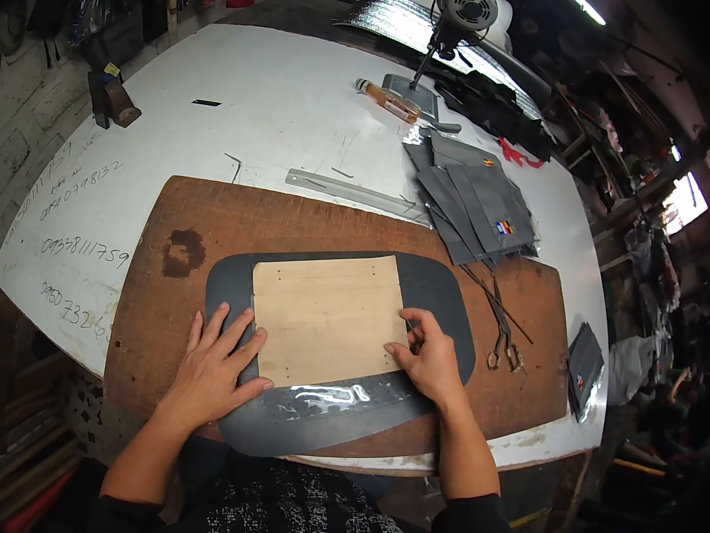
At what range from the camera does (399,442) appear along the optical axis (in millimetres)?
343

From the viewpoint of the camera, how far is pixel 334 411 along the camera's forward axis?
0.33 m

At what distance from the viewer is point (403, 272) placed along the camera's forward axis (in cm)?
45.0

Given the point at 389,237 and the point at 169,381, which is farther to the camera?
the point at 389,237

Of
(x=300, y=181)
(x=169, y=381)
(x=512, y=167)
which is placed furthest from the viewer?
(x=512, y=167)

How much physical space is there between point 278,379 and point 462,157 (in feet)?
2.00

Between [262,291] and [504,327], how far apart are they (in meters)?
0.44

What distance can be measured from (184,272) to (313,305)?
0.20m

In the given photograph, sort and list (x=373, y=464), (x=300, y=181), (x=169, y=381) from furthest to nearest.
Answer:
(x=300, y=181) → (x=373, y=464) → (x=169, y=381)

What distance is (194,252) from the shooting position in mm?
357

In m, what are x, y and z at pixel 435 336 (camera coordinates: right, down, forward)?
(0.108, 0.091, 0.343)

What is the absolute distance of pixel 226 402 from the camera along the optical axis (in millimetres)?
259

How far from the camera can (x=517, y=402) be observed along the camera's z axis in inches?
16.65

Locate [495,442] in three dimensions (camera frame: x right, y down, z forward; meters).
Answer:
(0.285, 0.337, 0.401)

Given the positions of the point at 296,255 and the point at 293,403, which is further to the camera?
the point at 296,255

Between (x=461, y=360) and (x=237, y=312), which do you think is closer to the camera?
(x=237, y=312)

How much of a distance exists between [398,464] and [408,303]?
265 millimetres

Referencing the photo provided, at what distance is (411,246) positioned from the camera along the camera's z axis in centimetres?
47.5

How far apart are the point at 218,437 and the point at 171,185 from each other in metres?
0.41

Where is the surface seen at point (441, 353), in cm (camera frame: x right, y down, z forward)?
(11.4, 11.2, 33.0)

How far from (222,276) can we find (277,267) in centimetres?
8.3

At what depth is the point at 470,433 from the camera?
30.8 cm

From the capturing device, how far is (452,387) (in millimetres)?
320
